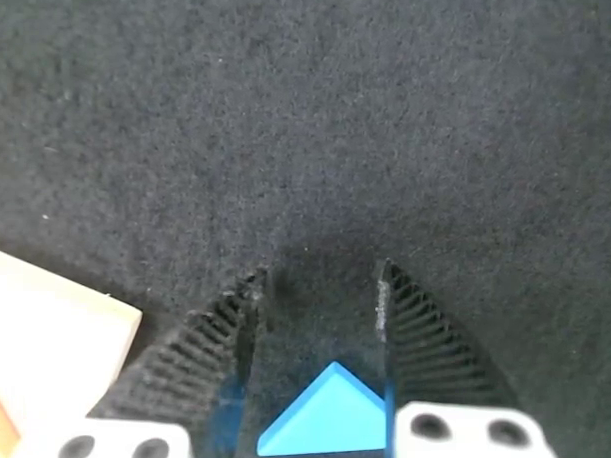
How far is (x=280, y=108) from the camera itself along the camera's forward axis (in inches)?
4.61

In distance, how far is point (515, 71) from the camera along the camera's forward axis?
0.114 m

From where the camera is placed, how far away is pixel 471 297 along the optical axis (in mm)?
128

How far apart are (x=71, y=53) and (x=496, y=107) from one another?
10.9cm

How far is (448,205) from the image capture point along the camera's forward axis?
12.2cm

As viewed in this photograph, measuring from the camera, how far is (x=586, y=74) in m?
0.114

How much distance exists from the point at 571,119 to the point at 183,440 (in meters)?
0.117

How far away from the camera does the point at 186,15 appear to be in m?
0.112

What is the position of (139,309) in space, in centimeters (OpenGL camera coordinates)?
(-4.7, -2.3, -13.0)

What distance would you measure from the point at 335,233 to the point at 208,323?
0.041 meters

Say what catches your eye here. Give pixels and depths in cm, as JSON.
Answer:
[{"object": "blue triangle", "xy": [325, 416], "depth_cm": 12.9}]

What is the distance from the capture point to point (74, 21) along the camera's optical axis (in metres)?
0.113

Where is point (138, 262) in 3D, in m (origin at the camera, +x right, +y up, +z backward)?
(-0.046, -0.009, -0.127)

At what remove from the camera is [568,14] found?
0.111 m

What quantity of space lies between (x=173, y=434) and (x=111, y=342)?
0.063 m
